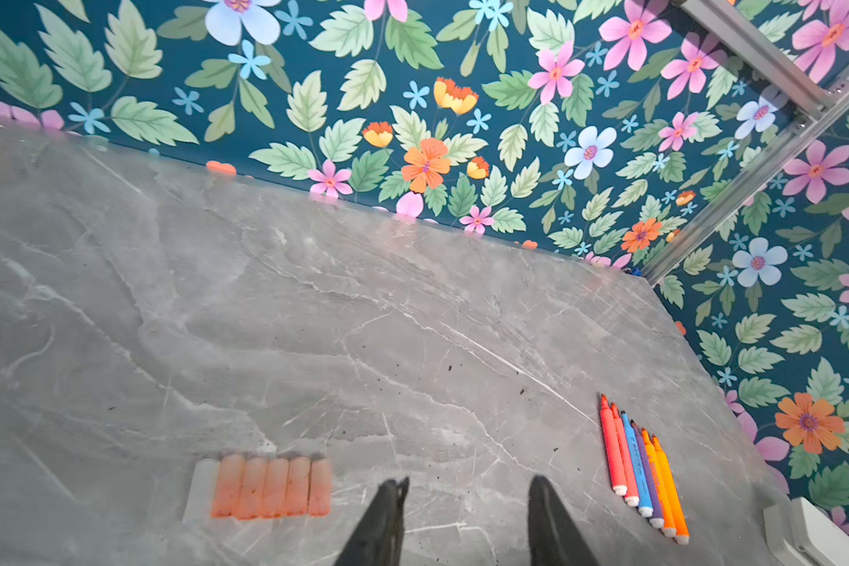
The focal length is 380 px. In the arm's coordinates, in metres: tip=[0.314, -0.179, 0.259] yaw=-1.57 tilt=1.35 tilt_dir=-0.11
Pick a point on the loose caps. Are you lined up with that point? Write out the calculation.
Loose caps: at (270, 486)
Where the gripper would land if it went straight down: below the picture
Error right in the picture: about -0.043 m
Error up in the picture: about 0.084 m
Picture right, in the arm's axes = (cos(yaw), sin(yaw)) = (cos(-1.57), sin(-1.57)) = (0.001, -1.000)
Picture up, in the arm's axes = (-sin(yaw), cos(yaw)) = (1.000, 0.001)
Move = error right * picture right + error up * picture up = -0.043 * (0.001, -1.000) + 0.084 * (1.000, 0.001) = (0.084, 0.043) m
Target = tip + move = (0.314, -0.179) + (0.084, 0.043) = (0.398, -0.136) m
Distance to move = sqrt(0.084^2 + 0.043^2) = 0.094 m
Lined up (within 0.02 m)? 0.094 >= 0.02, so no
